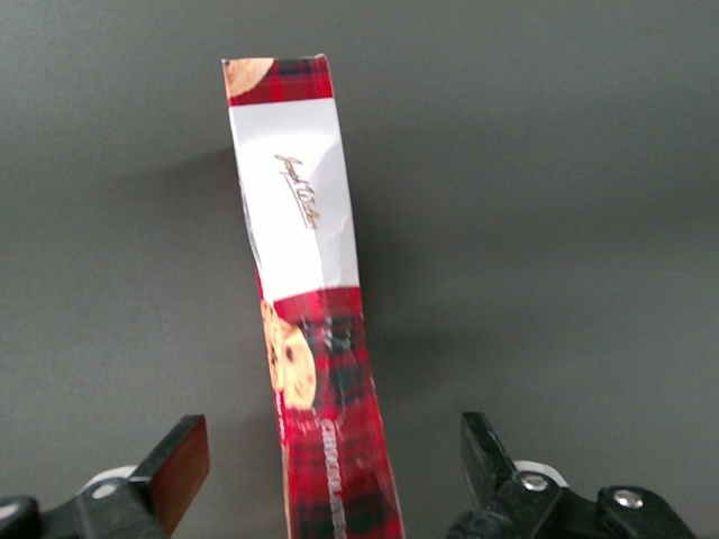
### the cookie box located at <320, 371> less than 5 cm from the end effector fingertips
yes

